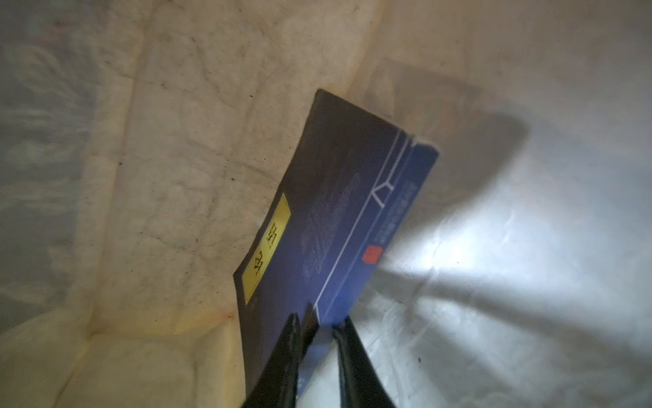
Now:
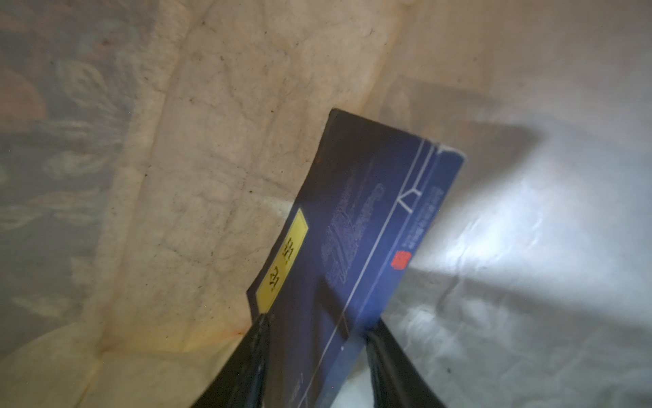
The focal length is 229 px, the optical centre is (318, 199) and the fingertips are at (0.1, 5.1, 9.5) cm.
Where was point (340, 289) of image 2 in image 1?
[315, 278]
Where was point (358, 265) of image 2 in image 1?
[332, 256]
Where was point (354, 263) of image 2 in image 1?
[328, 254]
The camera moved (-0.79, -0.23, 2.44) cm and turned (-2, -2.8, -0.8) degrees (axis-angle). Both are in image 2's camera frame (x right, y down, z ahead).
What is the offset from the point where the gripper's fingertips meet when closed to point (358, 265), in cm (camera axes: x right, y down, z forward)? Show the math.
In image 1: (332, 256)
Lens distortion: small
Corrected for the turn = (332, 256) rotated by (2, 2.8, 0.8) degrees = (342, 248)
Shift in y = 248 − 265 = -17 px
Pixels from centre = 248 − 199 = 49 px
Depth = (focal length × move down − pixels from centre × move ahead) ÷ shift = (229 × (-0.23) − 49 × 2.44) ÷ (-17) = (-52.67 − 119.56) ÷ (-17) = -172.23 ÷ (-17) = 10.1 cm
Right of the camera ≈ 1.8 cm
Down from the camera ≈ 2.7 cm
Offset = (right, down, depth) − fingertips = (1.8, 2.7, 10.1) − (0.1, 5.1, 9.5) = (1.7, -2.4, 0.6) cm
Is that point where the fingertips would close? no
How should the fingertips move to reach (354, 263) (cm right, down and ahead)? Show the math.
In image 1: (328, 254)
Lens distortion: small
Corrected for the turn = (328, 254) rotated by (2, 2.8, 0.8) degrees = (338, 246)
Shift in y = 246 − 263 = -17 px
Pixels from centre = 246 − 199 = 47 px
Depth = (focal length × move down − pixels from centre × move ahead) ÷ shift = (229 × (-0.23) − 47 × 2.44) ÷ (-17) = (-52.67 − 114.68) ÷ (-17) = -167.35 ÷ (-17) = 9.8 cm
Right of the camera ≈ 1.5 cm
Down from the camera ≈ 2.6 cm
Offset = (right, down, depth) − fingertips = (1.5, 2.6, 9.8) − (0.1, 5.1, 9.5) = (1.4, -2.5, 0.3) cm
Is that point where the fingertips would close? no
